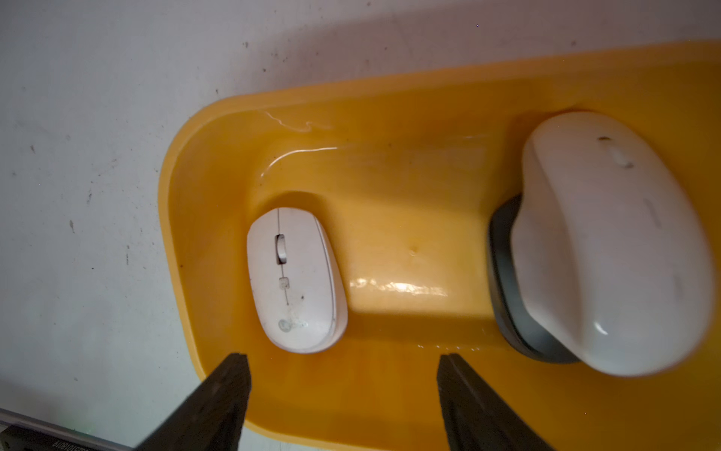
Operator: how far till the fingertips are even with the white mouse seen at [296, 284]
Robot: 6.4 cm
Operator: does the gripper's pointing line pass within 2 cm of the white mouse seen at [296, 284]
Robot: No
